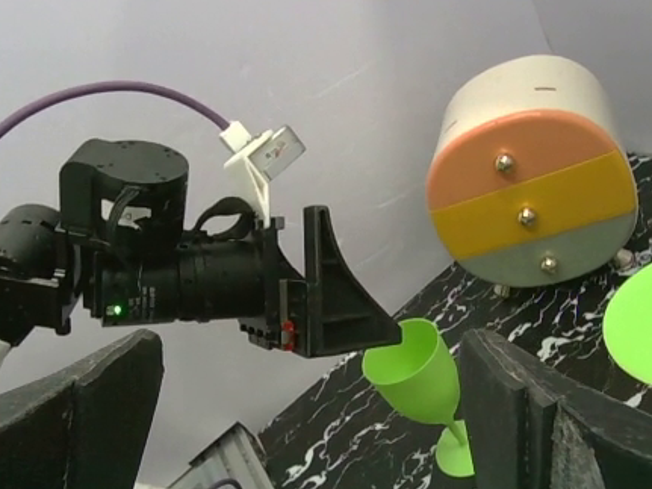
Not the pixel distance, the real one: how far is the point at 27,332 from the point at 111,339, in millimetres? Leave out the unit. 436
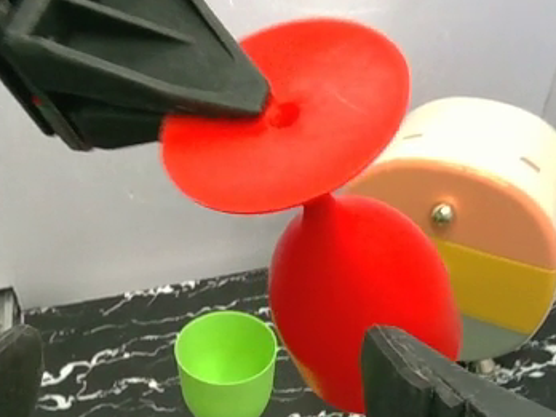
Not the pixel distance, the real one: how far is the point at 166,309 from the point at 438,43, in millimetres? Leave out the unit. 463
